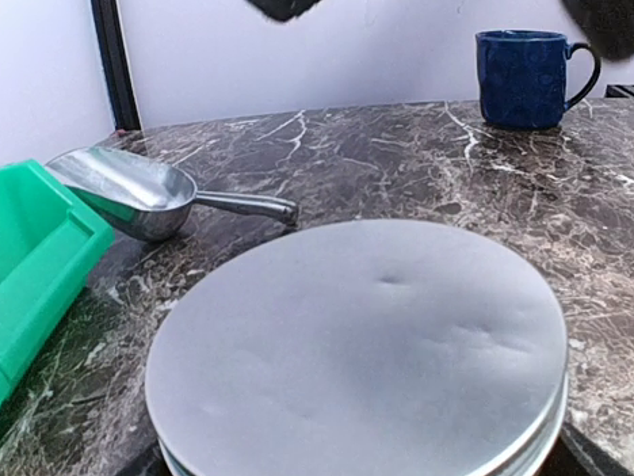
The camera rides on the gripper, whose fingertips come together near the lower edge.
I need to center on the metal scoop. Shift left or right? left
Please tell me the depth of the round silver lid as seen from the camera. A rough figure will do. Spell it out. eight centimetres
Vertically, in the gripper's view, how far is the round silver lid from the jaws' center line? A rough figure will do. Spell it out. up three centimetres
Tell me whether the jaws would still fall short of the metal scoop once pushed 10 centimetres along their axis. yes
